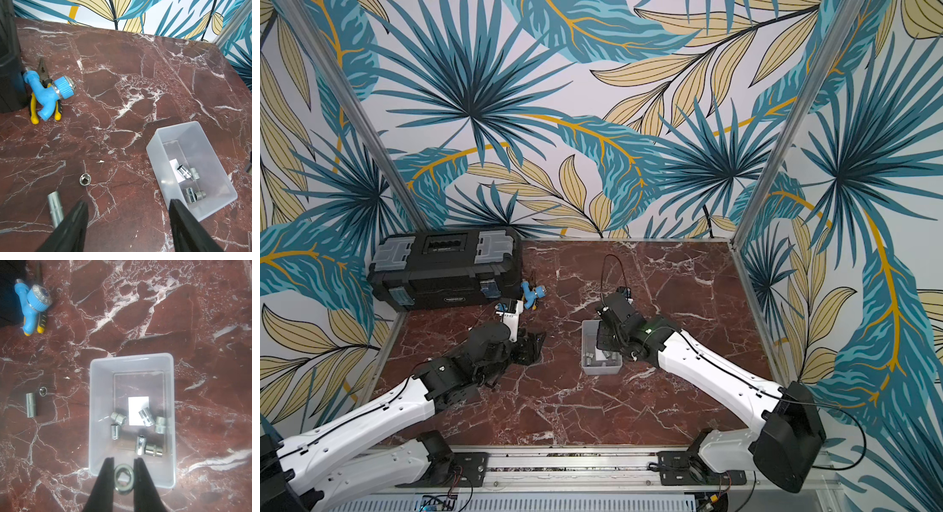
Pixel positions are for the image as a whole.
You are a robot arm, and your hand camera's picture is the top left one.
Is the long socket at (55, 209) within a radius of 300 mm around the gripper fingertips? yes
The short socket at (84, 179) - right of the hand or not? no
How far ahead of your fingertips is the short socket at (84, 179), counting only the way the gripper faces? ~4.7 in
